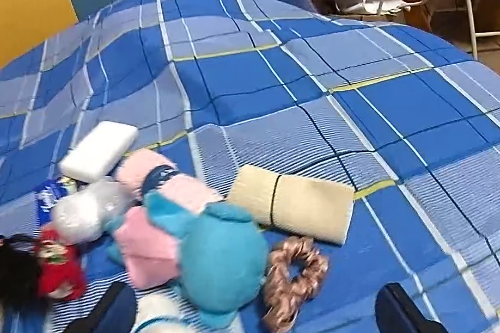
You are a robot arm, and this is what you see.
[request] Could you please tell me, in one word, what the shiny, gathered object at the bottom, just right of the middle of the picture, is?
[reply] Scrunchie
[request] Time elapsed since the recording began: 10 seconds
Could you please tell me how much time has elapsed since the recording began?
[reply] 10 seconds
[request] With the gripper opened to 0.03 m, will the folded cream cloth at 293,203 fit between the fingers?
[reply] No.
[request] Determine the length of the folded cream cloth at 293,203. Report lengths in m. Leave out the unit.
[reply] 0.101
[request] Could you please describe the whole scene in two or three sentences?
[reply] A bed or similar surface is covered with a blue plaid cloth that has white, yellow and dark lines. A group of small items lies on it, including a teal and pink plush toy, a shiny scrunchie, a cream folded cloth and a white block. Two dark gripper tips show at the bottom edge.
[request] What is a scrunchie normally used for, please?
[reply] Tying back hair
